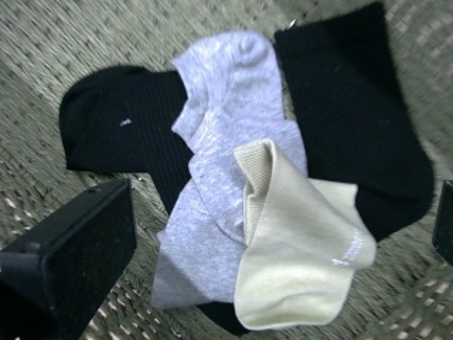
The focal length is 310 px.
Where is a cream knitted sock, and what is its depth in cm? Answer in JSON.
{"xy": [310, 242], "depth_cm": 17.8}
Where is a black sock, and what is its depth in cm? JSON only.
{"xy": [364, 152], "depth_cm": 20.3}
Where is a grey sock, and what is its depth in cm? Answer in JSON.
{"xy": [231, 116], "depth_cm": 19.7}
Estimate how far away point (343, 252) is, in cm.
18.1
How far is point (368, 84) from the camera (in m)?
0.206
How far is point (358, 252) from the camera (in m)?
0.182
